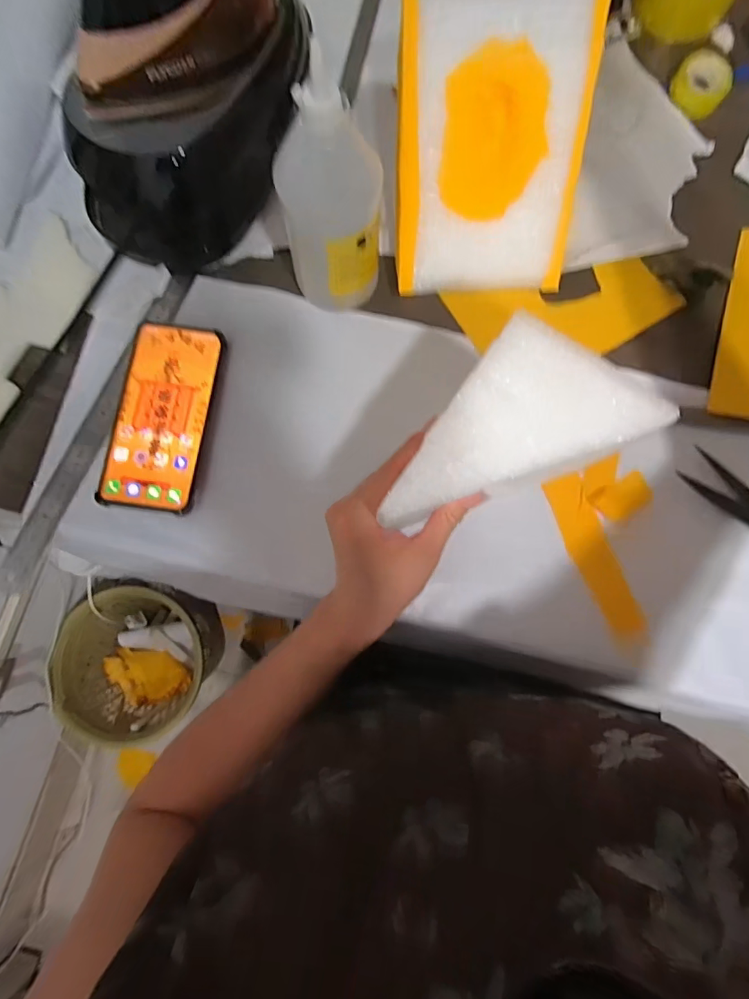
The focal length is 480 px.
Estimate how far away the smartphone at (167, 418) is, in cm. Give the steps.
Edge pixels: (181, 326), (140, 509)
Actual size across the view ≈ 16.1 cm
Size in the image = √((181 - 140)² + (509 - 326)²) = 188 px
Distance = focal length × actual size / size in the image = 480 × 16.1 / 188 = 41.1 cm
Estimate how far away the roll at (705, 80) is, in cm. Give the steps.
Edge pixels: (677, 107), (726, 59)
Actual size across the view ≈ 6.8 cm
Size in the image = √((726 - 677)² + (107 - 59)²) = 69 px
Distance = focal length × actual size / size in the image = 480 × 6.8 / 69 = 47.3 cm
